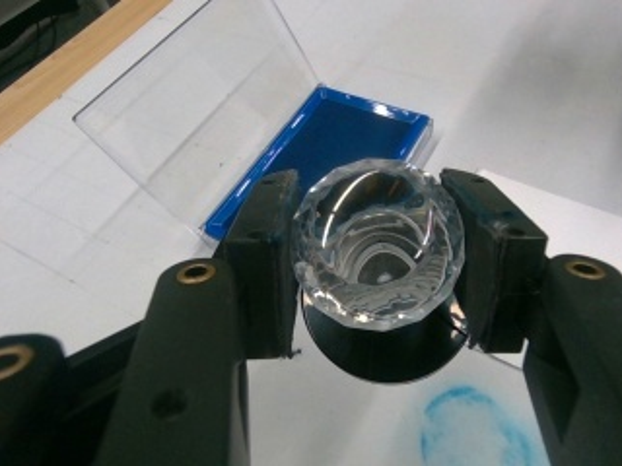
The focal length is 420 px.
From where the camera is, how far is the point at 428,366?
10.2 cm

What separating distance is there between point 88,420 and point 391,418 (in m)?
0.152

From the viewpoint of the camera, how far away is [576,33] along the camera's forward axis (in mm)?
302

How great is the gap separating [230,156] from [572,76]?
0.807 feet

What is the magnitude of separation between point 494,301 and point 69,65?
479 mm

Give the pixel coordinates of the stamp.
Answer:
(380,241)

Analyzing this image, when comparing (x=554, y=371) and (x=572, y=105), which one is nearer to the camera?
(x=554, y=371)

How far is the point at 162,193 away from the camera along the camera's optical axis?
0.939 feet

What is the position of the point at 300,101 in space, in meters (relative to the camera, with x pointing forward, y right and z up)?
(0.315, -0.007, 0.097)

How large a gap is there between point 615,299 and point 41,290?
29.2 cm

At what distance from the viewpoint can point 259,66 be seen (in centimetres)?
28.2

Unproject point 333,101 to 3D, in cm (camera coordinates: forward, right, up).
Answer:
(28.8, 1.6, 9.0)

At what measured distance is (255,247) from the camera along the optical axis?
0.264 ft

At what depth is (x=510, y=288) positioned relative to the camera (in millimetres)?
79

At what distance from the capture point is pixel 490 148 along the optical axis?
0.852 ft

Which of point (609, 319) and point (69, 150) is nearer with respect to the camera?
point (609, 319)

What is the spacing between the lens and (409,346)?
0.339ft

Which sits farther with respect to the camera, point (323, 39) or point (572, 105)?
point (323, 39)
